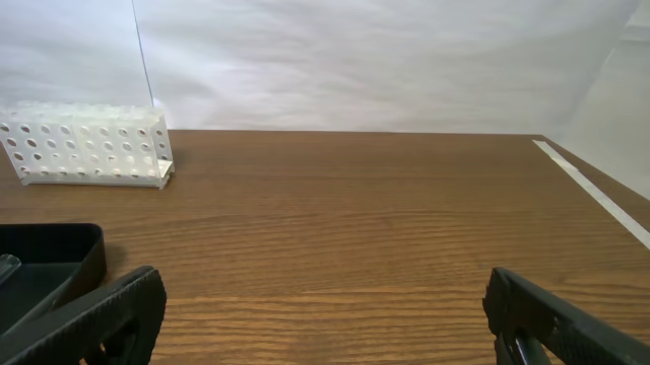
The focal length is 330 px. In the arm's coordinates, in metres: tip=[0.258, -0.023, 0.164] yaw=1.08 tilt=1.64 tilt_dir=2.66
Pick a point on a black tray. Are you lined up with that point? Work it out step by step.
Black tray: pixel (59, 273)
Spot straight below the gripper: below the picture
Error right in the picture ≈ -0.246 m
Error up in the picture ≈ 0.135 m
Picture right, in the arm's axes = (cos(yaw), sin(yaw)) = (cos(1.08), sin(1.08)) = (0.471, 0.882)
Picture up, in the arm's axes = (-sin(yaw), cos(yaw)) = (-0.882, 0.471)
Move = error right · picture right + error up · picture up = -0.246 · (0.471, 0.882) + 0.135 · (-0.882, 0.471) = (-0.235, -0.153) m
New position = tip + move = (0.258, -0.023) + (-0.235, -0.153) = (0.023, -0.176) m
Length of the move = √((-0.235)² + (-0.153)²) = 0.280 m
Lined up (within 0.02 m)? 0.280 ≥ 0.02, so no
